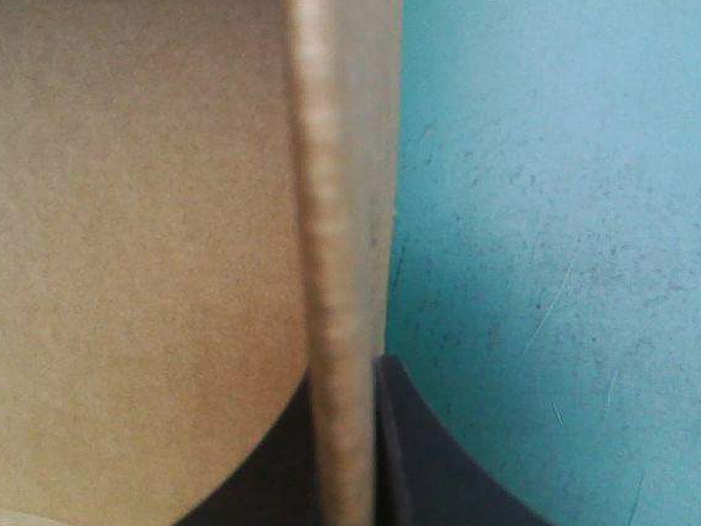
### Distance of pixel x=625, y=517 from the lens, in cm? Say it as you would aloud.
Thirty centimetres.

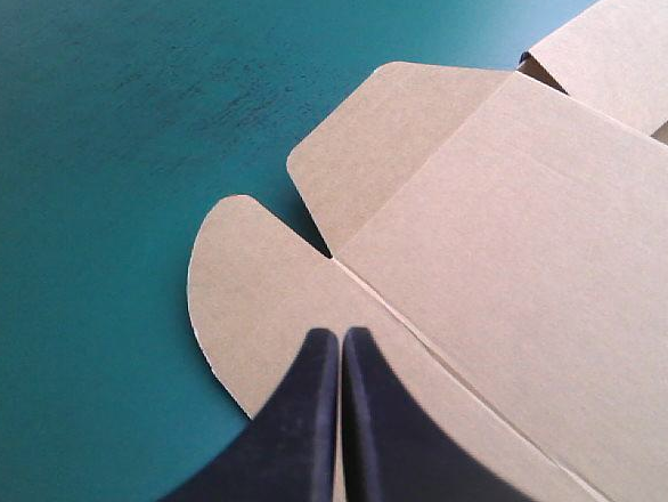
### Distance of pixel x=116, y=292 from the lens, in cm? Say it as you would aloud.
Thirty-eight centimetres.

